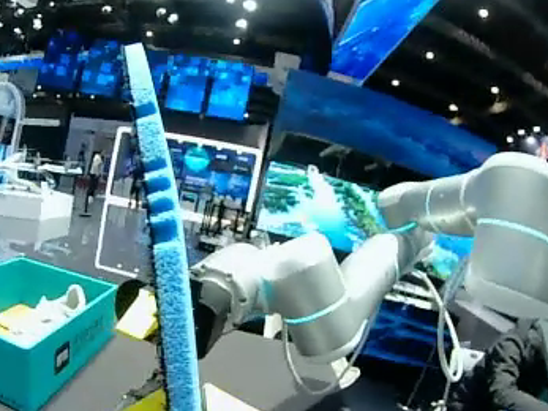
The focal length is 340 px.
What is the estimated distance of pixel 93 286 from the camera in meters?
0.673

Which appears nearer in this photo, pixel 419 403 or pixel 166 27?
pixel 419 403

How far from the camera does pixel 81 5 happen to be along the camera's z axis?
188.19 inches

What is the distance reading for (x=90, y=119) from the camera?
5.735 m

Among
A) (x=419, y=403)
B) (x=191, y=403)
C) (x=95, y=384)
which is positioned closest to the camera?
(x=191, y=403)

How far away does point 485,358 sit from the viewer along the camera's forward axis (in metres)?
1.334

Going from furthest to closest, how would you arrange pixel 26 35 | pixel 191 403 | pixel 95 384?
1. pixel 26 35
2. pixel 95 384
3. pixel 191 403

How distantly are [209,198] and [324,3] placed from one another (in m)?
3.967

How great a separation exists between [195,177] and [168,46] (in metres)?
2.774

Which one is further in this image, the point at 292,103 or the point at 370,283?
the point at 292,103

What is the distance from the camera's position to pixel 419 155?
9.405 ft

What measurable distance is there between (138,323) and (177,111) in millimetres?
6374

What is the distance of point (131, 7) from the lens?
16.406 feet

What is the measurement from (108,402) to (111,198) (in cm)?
614.6

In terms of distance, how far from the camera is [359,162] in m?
2.783

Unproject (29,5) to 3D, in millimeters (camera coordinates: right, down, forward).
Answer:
(-4334, -4269, 4370)

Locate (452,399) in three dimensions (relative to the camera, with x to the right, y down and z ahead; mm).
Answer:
(970, 899, 1320)

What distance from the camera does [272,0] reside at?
461.4cm

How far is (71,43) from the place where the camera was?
5.511 m

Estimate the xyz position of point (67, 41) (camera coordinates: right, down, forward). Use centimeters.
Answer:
(-404.7, -372.1, 549.5)

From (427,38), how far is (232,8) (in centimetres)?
310.9

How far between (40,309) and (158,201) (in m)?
0.649

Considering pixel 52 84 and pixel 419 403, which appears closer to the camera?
pixel 419 403
